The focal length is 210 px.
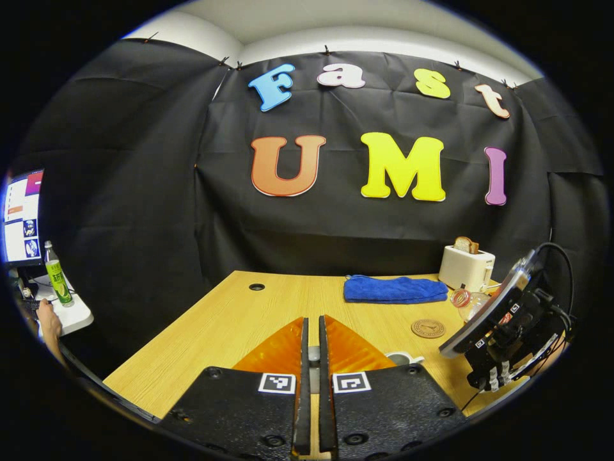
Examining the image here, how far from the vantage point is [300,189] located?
0.759 meters

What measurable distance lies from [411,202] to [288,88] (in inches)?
32.83

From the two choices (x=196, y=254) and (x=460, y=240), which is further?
(x=196, y=254)

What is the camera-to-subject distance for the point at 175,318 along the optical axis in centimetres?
66.6

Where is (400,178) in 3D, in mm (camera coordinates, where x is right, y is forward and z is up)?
(351, 695, 227)

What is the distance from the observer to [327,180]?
29.37 inches

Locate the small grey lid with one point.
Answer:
(314, 354)

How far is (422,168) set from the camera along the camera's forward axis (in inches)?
26.49

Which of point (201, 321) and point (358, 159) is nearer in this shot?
point (201, 321)

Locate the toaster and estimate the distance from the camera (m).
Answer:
(466, 267), 0.514 m

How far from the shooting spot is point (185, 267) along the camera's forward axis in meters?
0.741

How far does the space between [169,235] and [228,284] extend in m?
0.335

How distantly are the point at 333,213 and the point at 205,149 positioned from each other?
66.3 cm

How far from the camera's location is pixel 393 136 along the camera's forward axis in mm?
687

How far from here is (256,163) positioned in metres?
0.783

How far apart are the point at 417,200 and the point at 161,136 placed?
1058mm

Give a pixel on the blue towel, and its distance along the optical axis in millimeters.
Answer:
(394, 289), 562 millimeters

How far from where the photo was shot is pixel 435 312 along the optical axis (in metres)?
0.445

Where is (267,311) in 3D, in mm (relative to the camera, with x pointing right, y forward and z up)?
(-105, 483, -236)
